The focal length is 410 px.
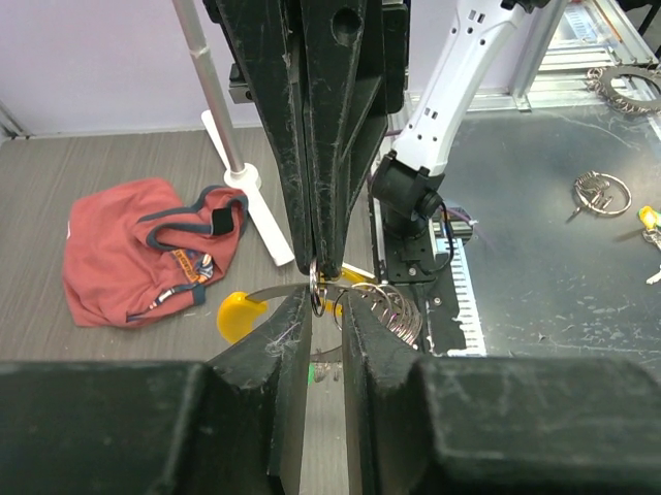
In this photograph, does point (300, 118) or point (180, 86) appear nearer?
point (300, 118)

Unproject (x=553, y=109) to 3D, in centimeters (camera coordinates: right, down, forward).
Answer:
(41.4, -26.0, 74.6)

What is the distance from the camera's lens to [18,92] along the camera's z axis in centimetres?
75.0

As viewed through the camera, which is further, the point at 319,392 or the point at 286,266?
the point at 286,266

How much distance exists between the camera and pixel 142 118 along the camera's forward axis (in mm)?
800

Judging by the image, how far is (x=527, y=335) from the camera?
532mm

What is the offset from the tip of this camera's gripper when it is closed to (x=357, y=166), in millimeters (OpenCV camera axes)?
(13, -51, 16)

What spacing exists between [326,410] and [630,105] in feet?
2.479

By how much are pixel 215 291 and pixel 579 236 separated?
21.64 inches

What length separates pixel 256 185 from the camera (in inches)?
26.16

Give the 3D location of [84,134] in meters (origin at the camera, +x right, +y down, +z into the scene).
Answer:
(-0.481, -0.224, 0.780)

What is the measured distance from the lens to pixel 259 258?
0.614 metres

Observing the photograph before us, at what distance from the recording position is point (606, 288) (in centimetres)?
55.9

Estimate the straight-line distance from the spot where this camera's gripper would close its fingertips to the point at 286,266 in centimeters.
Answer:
45.5

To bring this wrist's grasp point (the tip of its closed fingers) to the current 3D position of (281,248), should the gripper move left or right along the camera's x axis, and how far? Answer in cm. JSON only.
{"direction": "left", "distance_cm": 7.1}

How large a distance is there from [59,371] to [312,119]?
0.348ft

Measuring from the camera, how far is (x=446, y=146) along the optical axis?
48.7 cm

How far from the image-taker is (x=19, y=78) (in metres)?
0.727

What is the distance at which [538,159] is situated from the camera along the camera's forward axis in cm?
68.6

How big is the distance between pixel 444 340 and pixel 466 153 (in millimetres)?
345

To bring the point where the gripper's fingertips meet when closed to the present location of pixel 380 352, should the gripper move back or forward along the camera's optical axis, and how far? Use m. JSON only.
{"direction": "back", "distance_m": 0.064}

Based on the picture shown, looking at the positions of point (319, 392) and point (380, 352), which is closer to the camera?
point (380, 352)

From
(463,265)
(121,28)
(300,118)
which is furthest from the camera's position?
(121,28)

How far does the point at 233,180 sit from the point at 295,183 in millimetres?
554

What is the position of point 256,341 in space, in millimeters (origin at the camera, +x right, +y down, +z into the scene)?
(-17, 21, 92)

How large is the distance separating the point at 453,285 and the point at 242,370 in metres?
0.535

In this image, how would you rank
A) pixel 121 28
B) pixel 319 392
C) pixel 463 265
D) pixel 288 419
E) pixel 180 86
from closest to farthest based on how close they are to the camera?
pixel 288 419, pixel 319 392, pixel 463 265, pixel 121 28, pixel 180 86
